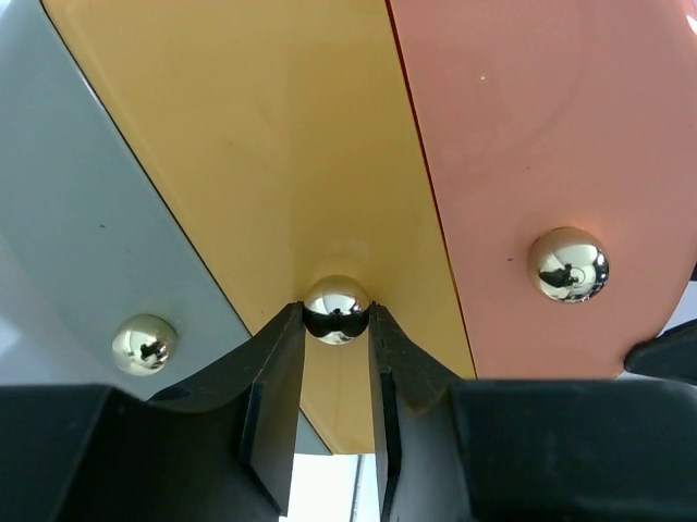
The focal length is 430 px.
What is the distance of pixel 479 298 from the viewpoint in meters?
0.148

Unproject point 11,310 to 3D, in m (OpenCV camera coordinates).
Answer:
(-0.139, 0.020, 0.171)

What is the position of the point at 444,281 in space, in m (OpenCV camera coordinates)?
(0.031, 0.007, 0.145)

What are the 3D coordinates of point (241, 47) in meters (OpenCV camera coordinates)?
(-0.028, -0.054, 0.107)

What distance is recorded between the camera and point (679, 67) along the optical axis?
0.341 feet

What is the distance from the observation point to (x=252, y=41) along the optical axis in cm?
10.6

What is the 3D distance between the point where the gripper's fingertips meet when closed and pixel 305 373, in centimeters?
3.7

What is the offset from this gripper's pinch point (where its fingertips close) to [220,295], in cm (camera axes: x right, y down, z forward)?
(-4.1, -0.6, 0.5)

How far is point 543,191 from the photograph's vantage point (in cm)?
12.4

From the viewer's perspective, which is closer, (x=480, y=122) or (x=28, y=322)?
(x=480, y=122)

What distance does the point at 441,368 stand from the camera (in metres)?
0.088

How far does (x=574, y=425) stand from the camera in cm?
3.1

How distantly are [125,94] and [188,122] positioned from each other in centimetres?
1.8

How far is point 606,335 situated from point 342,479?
15.49 inches

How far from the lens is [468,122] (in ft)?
0.375

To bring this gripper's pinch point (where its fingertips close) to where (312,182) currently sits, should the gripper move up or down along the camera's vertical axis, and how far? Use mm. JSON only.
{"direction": "up", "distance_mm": 42}

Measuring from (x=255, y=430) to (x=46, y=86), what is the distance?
110mm

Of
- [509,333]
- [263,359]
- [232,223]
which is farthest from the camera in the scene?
[509,333]

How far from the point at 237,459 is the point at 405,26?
0.327 feet

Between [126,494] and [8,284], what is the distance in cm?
17.9

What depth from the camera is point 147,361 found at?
0.161m

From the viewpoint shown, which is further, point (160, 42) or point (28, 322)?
point (28, 322)

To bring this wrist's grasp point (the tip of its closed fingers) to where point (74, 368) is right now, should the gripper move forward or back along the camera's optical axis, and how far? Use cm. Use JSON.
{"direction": "forward", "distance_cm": 4.3}

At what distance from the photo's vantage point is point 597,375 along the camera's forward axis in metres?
0.168

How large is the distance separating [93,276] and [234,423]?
0.399 feet

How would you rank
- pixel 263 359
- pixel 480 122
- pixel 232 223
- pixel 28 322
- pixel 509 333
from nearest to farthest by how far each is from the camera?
pixel 263 359 → pixel 480 122 → pixel 232 223 → pixel 509 333 → pixel 28 322

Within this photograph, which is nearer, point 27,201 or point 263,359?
point 263,359
